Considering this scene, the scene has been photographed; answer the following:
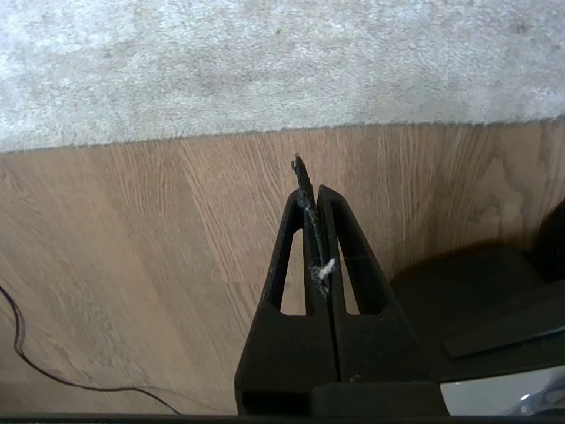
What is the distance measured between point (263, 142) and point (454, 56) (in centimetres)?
22.9

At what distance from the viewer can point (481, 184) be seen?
49.1 centimetres

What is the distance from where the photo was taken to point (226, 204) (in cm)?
55.0

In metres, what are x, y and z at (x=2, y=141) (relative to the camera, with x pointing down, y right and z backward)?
(-0.095, -0.375, -0.511)

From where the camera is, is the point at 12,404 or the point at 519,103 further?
the point at 12,404

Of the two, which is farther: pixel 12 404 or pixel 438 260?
pixel 12 404

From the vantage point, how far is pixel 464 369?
0.346 metres

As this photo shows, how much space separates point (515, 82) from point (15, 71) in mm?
551

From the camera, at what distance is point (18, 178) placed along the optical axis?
555 millimetres

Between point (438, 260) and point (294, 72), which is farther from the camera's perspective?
point (438, 260)

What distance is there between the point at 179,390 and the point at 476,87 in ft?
2.932

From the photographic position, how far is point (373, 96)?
0.420 metres

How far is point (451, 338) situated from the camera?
1.223 ft

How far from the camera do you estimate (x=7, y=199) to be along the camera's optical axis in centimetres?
58.7

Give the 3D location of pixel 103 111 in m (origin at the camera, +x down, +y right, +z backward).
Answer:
(-0.122, -0.218, -0.467)

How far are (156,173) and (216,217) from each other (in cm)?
10.5

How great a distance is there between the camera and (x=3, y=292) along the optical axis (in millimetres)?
742

